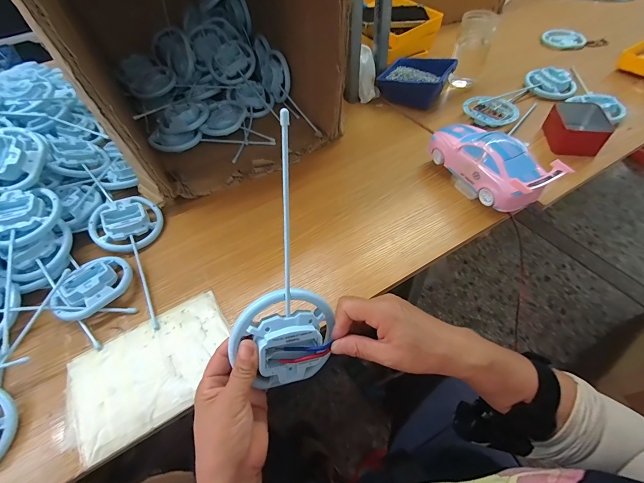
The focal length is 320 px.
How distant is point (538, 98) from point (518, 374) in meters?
0.641

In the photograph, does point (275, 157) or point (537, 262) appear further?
point (537, 262)

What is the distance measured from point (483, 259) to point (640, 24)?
0.830m

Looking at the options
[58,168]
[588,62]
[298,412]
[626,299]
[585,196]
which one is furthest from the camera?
[585,196]

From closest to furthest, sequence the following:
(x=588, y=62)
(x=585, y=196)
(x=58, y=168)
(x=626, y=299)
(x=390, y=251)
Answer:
(x=390, y=251) → (x=58, y=168) → (x=588, y=62) → (x=626, y=299) → (x=585, y=196)

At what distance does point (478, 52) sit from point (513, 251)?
34.16 inches

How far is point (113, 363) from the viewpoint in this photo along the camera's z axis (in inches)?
16.03

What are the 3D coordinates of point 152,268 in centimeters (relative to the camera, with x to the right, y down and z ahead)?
(-26.2, 4.2, 49.0)

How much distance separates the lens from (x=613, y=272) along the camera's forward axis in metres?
1.212

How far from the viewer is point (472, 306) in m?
1.201

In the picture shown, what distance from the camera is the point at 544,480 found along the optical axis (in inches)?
8.17

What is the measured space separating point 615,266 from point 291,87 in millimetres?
1387

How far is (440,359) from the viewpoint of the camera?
0.903 feet

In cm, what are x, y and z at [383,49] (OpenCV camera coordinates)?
(12.9, -40.4, 66.7)

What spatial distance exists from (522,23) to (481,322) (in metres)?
1.016

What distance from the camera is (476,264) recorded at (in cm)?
130.1

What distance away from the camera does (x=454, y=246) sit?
475 mm

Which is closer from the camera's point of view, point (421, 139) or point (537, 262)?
point (421, 139)

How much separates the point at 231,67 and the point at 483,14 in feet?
1.737

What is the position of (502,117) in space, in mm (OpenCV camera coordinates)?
(347, -239, 611)

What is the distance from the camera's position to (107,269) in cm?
46.5

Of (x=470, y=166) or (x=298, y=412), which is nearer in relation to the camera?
(x=470, y=166)

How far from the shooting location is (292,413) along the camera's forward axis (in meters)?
1.023
